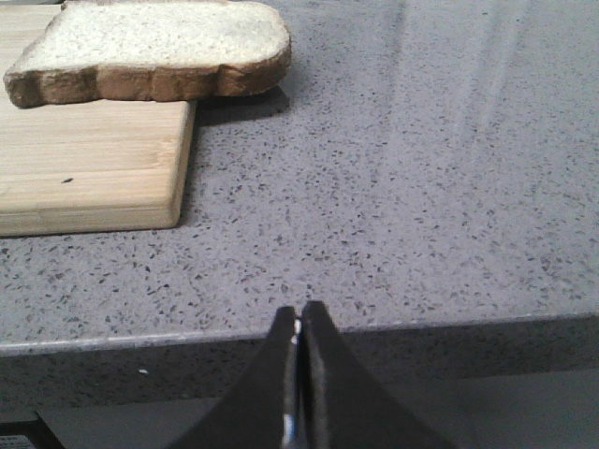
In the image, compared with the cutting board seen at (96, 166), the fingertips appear lower.
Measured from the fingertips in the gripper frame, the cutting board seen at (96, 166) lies 0.09 m left, 0.02 m up and 0.09 m forward.
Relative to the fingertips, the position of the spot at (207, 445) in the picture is lower.
